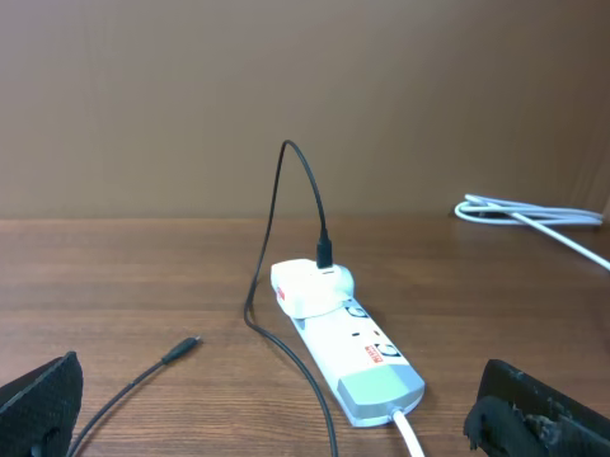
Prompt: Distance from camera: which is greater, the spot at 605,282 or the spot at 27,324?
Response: The spot at 605,282.

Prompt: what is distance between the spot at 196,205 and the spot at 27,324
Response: About 29.2 cm.

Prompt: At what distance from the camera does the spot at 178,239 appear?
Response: About 56.2 cm.

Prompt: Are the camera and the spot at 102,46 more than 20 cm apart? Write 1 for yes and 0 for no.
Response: 1

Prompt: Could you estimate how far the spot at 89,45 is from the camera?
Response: About 51.3 cm.

